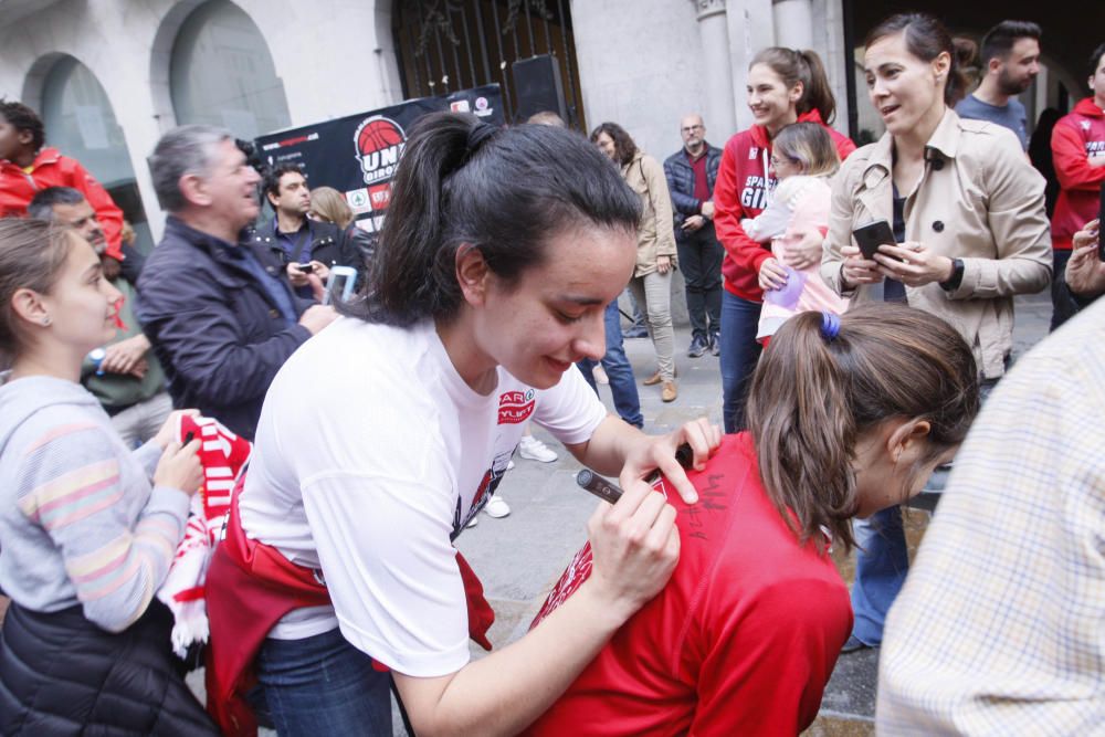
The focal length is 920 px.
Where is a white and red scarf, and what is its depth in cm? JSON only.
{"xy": [201, 528], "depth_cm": 160.7}
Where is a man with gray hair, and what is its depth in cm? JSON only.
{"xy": [216, 284], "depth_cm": 204.0}
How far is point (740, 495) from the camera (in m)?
1.22
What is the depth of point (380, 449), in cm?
111.7
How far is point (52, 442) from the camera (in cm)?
137.5
